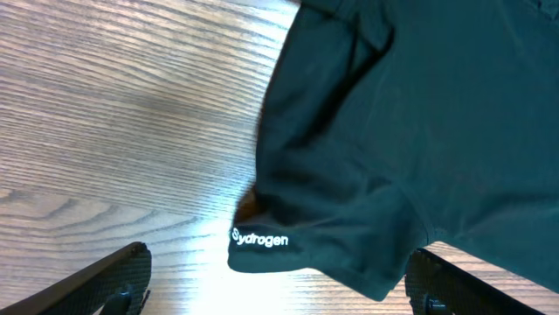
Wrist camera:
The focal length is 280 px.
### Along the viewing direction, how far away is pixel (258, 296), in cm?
Maybe 27.0cm.

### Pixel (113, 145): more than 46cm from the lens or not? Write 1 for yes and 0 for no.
0

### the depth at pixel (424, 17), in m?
Close to 0.201m.

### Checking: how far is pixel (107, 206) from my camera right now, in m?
About 0.222m from the camera.

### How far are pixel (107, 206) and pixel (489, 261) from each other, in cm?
36.3cm

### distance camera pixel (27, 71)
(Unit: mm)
185mm, roughly.

